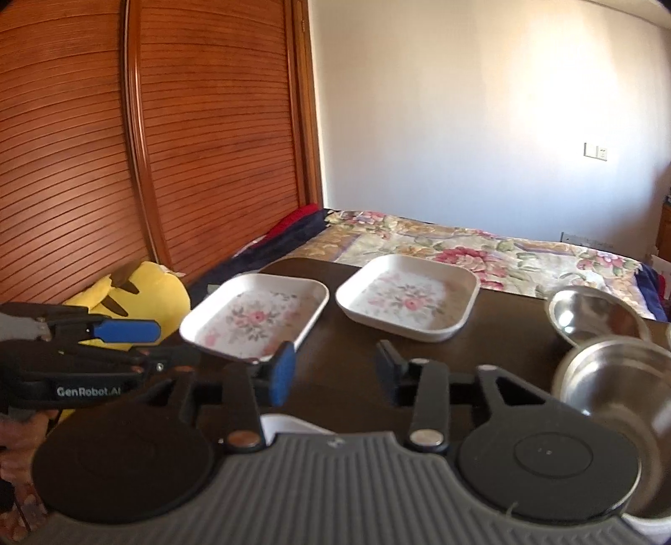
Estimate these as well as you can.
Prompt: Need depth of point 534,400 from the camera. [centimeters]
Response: 6.7 centimeters

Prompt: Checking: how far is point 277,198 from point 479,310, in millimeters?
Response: 997 millimeters

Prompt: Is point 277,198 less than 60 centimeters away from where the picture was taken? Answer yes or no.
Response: no

